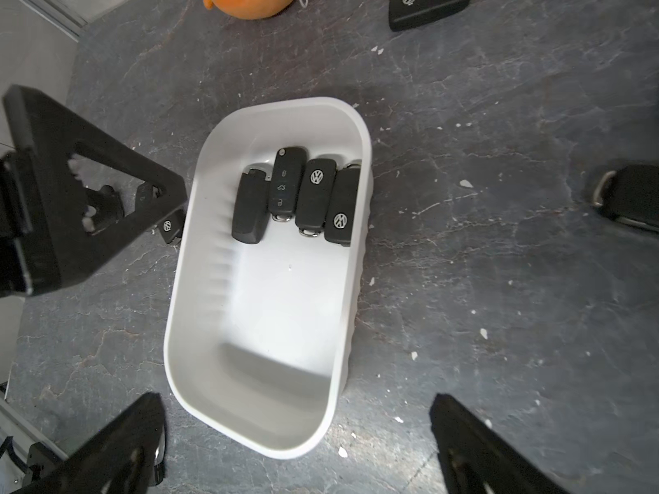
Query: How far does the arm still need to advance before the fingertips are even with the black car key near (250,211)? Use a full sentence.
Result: Along where the gripper points, the separation between its tips and the black car key near (250,211) is 20.2 cm.
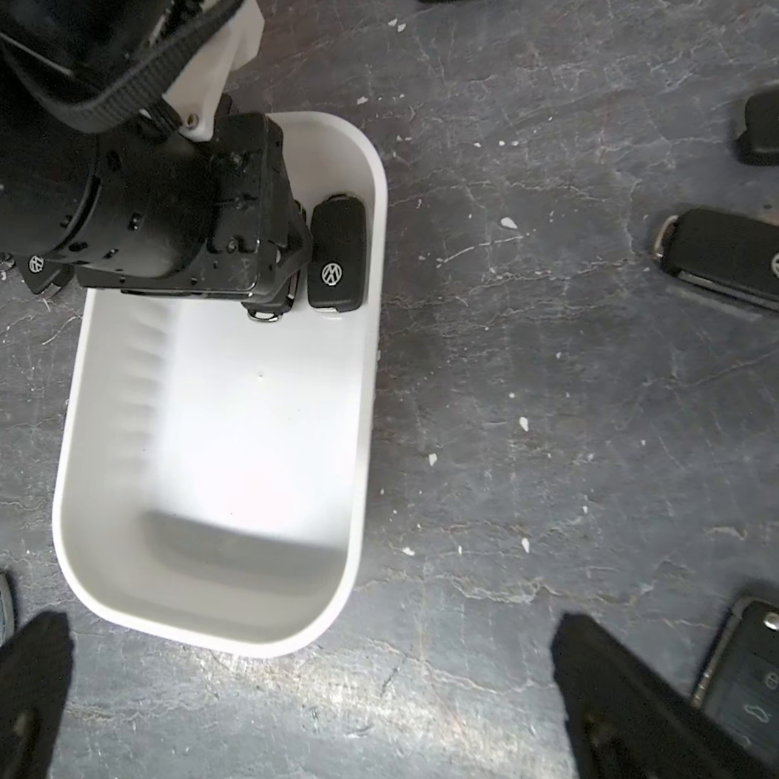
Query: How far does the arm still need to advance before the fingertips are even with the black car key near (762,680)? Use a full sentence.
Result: Along where the gripper points, the separation between its tips and the black car key near (762,680) is 6.6 cm.
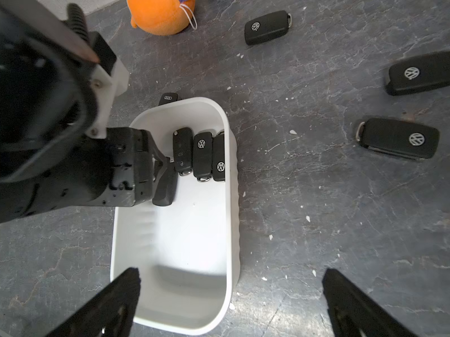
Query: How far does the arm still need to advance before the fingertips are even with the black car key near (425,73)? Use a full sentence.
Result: Along where the gripper points, the separation between its tips and the black car key near (425,73) is 16.1 cm.
